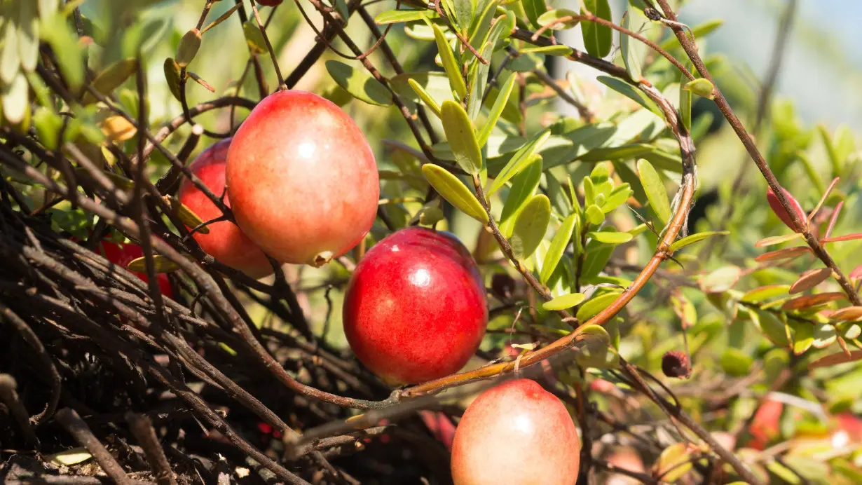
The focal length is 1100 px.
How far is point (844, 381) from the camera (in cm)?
18.7
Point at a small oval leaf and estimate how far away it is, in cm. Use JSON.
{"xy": [461, 137], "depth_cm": 11.9}
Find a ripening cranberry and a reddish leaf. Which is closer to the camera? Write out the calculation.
Ripening cranberry: at (303, 179), depth ≈ 11.5 cm
Reddish leaf: at (812, 301), depth ≈ 14.2 cm
Comparison: 11.5 < 14.2
Answer: ripening cranberry
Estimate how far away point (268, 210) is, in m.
0.114
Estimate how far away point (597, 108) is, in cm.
16.3
